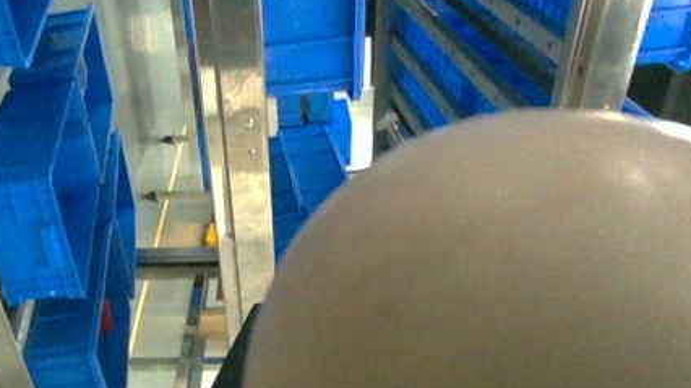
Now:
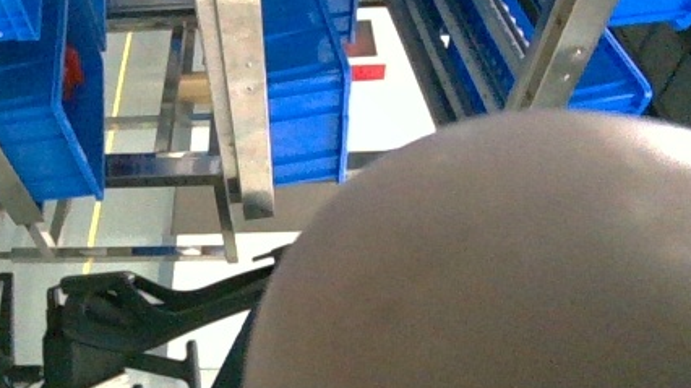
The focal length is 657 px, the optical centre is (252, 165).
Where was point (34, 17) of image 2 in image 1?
[83, 278]
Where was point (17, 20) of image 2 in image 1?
[69, 281]
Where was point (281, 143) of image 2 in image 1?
out of view
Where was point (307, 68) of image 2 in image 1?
hidden
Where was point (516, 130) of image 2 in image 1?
on the gripper
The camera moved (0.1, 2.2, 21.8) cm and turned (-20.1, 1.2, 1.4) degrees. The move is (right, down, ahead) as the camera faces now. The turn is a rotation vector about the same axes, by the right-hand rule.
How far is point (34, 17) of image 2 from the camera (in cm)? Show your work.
Match in image 1: (83, 278)
Lens distortion: small
With the camera's turn undone = (83, 278) rotated by (20.1, -1.2, -1.4) degrees = (68, 49)
Parallax in x = 68 - 34 = 34 px
Pixels from centre = 68 - 252 = -184 px
Depth = (focal length * move right - pixels from centre * move ahead) / parallax = (657 * 0.1 - (-184) * 21.8) / 34 = (65.7 - (-4011.2)) / 34 = 4076.9 / 34 = 119.9 cm
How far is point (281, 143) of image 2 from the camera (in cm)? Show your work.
Match in image 1: out of view, so can't triangulate
Estimated depth: about 130.2 cm
